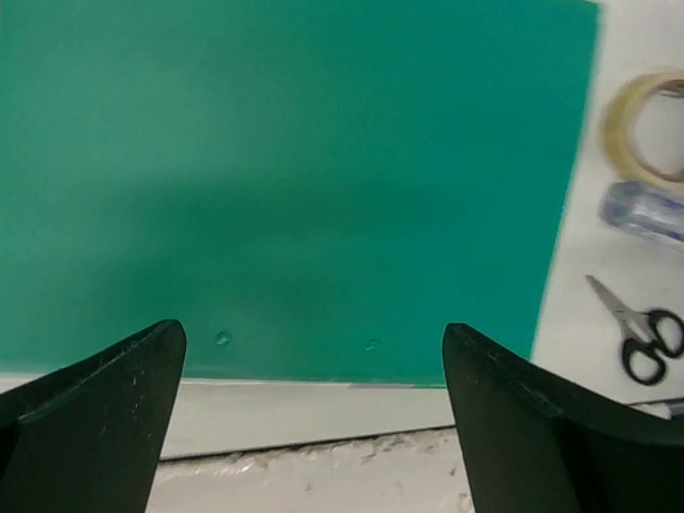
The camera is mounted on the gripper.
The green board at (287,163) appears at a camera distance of 27 cm.
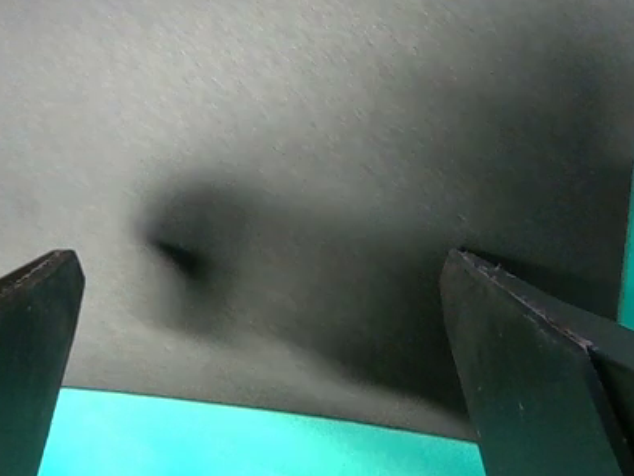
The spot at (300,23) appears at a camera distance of 15 cm.
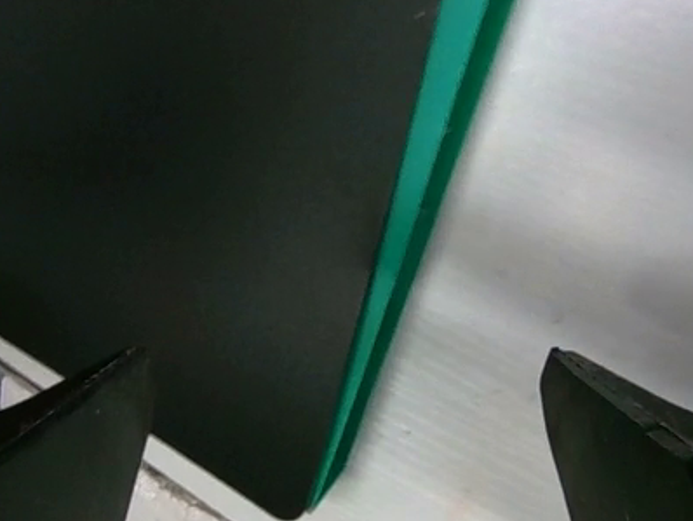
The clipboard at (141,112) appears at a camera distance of 22 cm.
